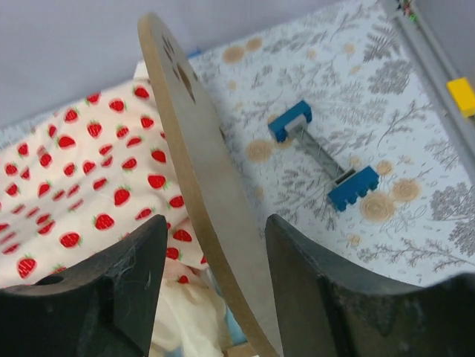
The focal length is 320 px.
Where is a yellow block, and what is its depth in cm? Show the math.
Pixel: (463, 96)
Edge pixels: (454, 79), (474, 114)
Apparent size = √((474 − 454)² + (114 − 79)²) = 40 px
True size ≈ 5.8 cm
Distance from the camera = focal length × true size ÷ apparent size = 320 × 5.8 ÷ 40 = 46.4 cm
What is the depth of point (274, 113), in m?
0.505
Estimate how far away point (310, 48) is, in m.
0.527
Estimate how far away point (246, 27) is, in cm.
57.0
